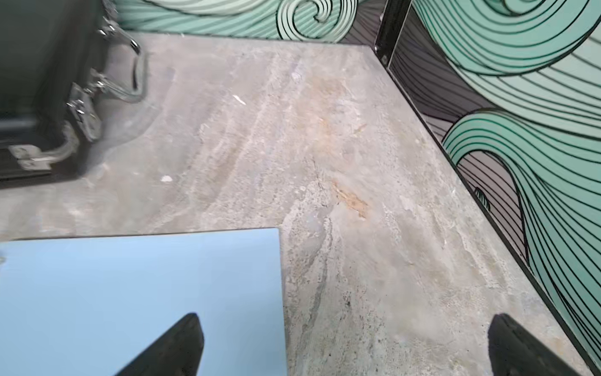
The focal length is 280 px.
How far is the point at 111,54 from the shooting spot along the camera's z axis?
36.4cm

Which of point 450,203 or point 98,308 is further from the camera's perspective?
point 450,203

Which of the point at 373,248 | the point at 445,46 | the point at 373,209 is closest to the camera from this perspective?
the point at 373,248

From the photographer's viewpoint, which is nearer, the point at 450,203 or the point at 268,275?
the point at 268,275

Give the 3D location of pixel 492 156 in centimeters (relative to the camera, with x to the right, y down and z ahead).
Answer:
(26.3, -4.0, 35.5)

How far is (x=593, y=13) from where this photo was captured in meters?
0.228

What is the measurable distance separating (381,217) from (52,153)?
28.1 cm

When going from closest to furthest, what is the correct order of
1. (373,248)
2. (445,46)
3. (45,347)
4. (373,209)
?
(45,347)
(373,248)
(373,209)
(445,46)

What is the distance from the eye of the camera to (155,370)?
0.083 meters

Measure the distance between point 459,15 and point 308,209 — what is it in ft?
1.162

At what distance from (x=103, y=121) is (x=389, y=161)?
1.025 feet

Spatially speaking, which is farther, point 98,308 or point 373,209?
point 373,209

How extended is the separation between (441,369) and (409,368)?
0.089 feet

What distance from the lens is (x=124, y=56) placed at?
1.227ft

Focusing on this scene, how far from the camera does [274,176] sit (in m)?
0.303

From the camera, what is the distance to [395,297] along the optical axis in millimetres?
244

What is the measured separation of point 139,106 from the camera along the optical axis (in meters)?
0.335

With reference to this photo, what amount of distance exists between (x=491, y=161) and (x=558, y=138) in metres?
0.087

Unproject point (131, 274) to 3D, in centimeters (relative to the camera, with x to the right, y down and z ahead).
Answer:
(-11.9, 5.7, 22.8)

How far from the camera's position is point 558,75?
26.6 cm

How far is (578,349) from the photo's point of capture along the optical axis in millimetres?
232

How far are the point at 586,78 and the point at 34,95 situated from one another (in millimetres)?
476

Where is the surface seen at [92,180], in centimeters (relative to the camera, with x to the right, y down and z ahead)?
(-17.6, -0.7, 27.3)
